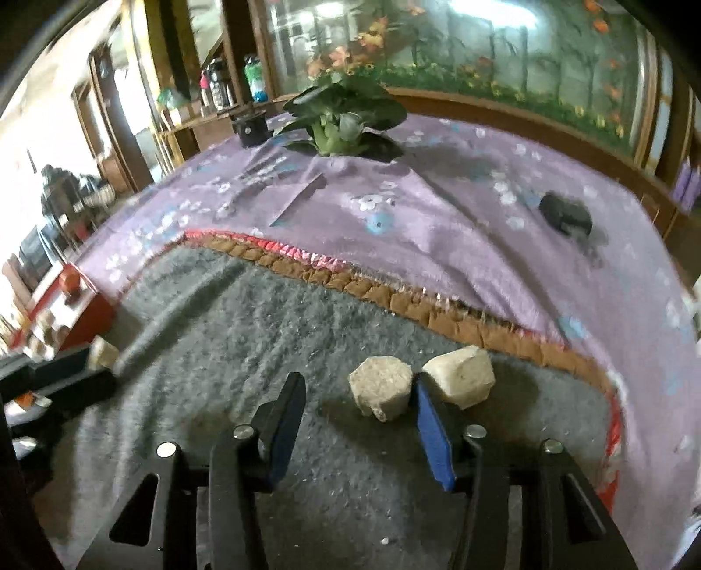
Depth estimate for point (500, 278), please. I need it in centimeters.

15.7

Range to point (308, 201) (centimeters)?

24.6

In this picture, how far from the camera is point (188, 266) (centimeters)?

19.8

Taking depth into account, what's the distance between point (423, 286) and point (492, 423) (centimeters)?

8.9

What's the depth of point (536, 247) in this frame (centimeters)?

18.7

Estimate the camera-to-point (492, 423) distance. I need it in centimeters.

10.9

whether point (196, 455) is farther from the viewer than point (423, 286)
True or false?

False.

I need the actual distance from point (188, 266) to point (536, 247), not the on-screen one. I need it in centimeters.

29.7

